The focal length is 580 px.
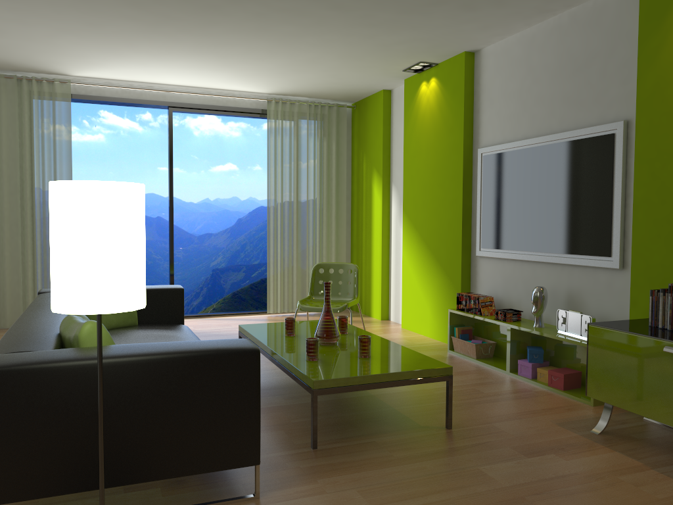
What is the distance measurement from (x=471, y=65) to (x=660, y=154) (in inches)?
86.9

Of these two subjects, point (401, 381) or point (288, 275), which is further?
point (288, 275)

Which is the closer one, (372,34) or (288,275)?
(372,34)

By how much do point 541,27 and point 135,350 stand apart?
377cm

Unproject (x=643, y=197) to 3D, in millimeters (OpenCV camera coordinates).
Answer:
(1821, -325, 3454)

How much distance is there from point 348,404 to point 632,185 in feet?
7.35

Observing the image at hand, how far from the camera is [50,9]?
417cm

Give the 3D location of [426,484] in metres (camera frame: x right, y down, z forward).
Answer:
(0.39, 1.00, 2.51)

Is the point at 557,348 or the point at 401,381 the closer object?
the point at 401,381

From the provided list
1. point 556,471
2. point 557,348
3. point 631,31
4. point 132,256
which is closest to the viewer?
point 132,256

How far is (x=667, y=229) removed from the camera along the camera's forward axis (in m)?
3.31

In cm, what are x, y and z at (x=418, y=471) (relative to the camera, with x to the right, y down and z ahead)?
(37, 99, 265)

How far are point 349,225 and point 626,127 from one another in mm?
4199

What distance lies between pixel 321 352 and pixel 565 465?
1445 millimetres

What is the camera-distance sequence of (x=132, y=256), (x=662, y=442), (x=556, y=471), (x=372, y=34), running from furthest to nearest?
(x=372, y=34), (x=662, y=442), (x=556, y=471), (x=132, y=256)

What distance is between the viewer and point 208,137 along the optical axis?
1280cm

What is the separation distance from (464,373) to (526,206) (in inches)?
53.9

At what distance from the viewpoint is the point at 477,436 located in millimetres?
3084

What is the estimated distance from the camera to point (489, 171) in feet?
16.2

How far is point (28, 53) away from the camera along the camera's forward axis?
527 cm

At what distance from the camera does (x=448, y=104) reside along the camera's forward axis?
5.37 m

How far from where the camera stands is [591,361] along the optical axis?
3178 millimetres

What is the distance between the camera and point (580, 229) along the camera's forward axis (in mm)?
4009
